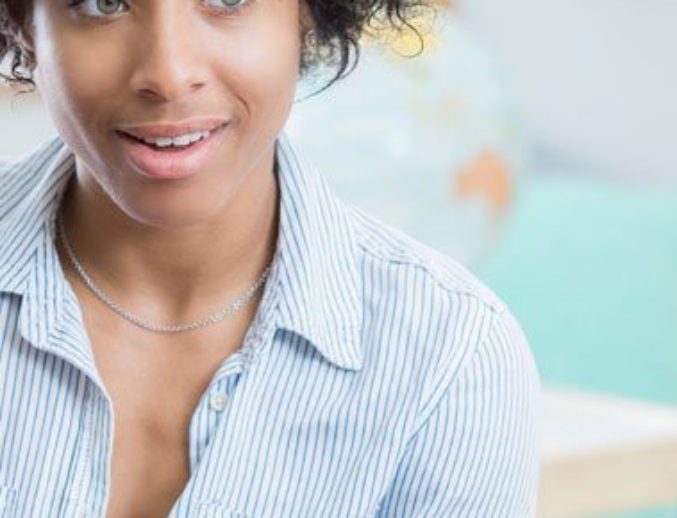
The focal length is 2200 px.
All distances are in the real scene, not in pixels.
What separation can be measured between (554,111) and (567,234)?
48cm

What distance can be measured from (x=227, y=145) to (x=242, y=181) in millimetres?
41

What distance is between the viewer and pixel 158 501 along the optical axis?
1401mm

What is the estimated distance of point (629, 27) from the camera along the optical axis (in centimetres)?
380

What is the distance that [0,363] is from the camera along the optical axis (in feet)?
4.64

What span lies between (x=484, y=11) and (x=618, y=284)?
0.71m

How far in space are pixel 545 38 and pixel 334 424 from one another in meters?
2.55

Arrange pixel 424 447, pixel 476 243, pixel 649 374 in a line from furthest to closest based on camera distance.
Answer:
pixel 649 374 → pixel 476 243 → pixel 424 447

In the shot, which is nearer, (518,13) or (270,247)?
(270,247)

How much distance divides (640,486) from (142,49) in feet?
4.09

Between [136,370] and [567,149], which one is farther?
[567,149]

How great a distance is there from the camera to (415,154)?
2650mm

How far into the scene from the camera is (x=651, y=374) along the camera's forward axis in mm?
3346

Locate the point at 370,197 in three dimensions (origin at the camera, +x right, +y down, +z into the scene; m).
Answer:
(0.04, -0.07, 2.63)

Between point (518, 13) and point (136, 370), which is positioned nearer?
point (136, 370)

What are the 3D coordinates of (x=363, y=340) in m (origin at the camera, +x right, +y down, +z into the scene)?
(0.02, 0.05, 1.40)

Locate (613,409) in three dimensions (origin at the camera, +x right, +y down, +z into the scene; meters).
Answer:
(0.33, 0.18, 2.65)

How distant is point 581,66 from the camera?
12.6 ft

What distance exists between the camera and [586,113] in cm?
385

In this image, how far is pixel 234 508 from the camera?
1380 millimetres

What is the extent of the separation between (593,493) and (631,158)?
1.52 m

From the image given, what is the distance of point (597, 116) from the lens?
3.84 meters

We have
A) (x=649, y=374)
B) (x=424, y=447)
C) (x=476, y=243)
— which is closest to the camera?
(x=424, y=447)
